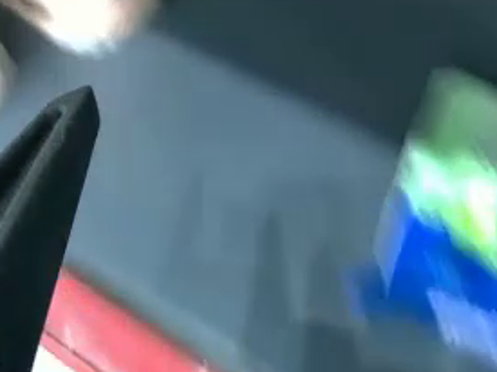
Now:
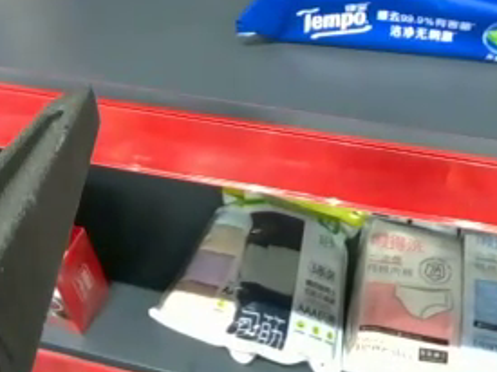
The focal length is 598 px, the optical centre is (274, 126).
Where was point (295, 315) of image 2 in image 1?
out of view
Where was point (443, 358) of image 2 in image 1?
out of view
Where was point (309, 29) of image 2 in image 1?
[446, 324]
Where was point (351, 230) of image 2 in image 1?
hidden
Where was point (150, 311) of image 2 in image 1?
hidden
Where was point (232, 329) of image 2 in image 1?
out of view
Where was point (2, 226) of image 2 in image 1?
on the gripper
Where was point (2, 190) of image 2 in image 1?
on the gripper
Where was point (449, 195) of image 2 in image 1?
out of view
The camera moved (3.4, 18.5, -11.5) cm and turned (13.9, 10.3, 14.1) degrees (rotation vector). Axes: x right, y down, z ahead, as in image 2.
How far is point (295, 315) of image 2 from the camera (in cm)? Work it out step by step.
In image 1: out of view, so can't triangulate
Depth ~ 64.0 cm
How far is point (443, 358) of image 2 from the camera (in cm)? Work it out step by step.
In image 1: out of view, so can't triangulate
Depth ~ 61.4 cm
